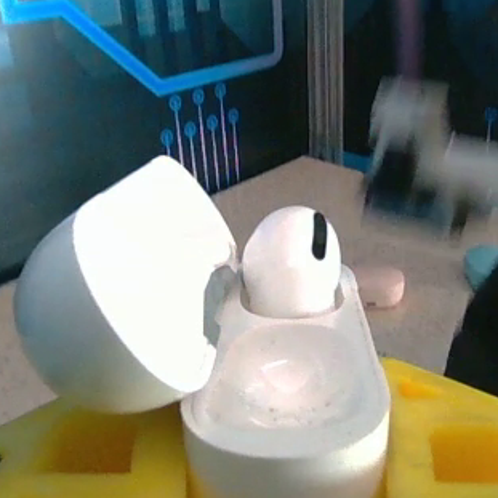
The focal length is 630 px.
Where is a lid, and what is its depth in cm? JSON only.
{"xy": [120, 284], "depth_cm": 5.8}
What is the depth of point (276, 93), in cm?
88.7
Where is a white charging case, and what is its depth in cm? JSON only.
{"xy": [289, 436], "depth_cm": 5.6}
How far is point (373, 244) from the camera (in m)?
0.66
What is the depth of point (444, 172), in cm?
21.4
